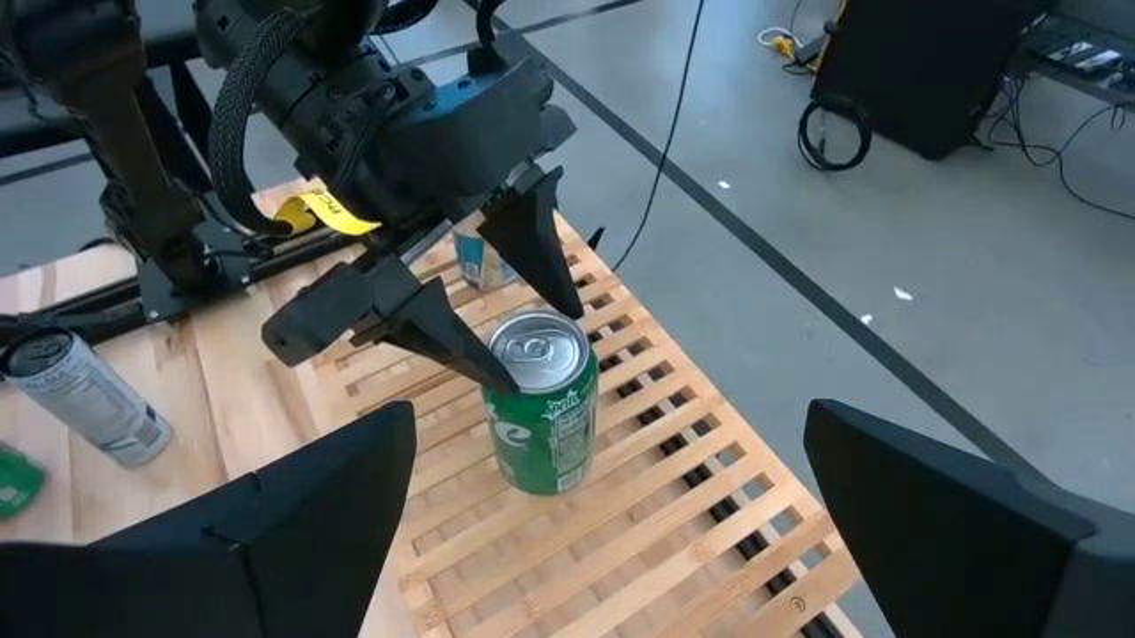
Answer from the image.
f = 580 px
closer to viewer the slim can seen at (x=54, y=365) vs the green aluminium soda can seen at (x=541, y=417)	The green aluminium soda can
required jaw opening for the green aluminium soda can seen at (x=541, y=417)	5.9 cm
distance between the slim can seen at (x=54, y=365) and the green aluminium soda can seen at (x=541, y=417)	44.4 cm
